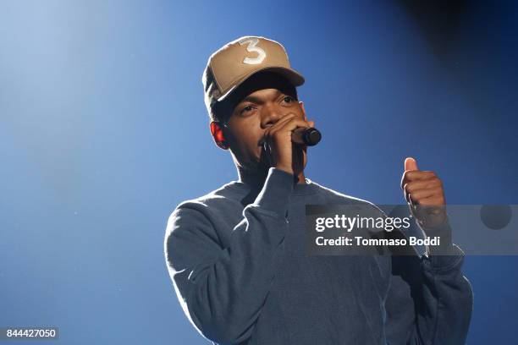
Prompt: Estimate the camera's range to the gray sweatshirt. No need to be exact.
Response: 1.7 metres.

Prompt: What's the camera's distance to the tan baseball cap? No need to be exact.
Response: 1.9 metres.

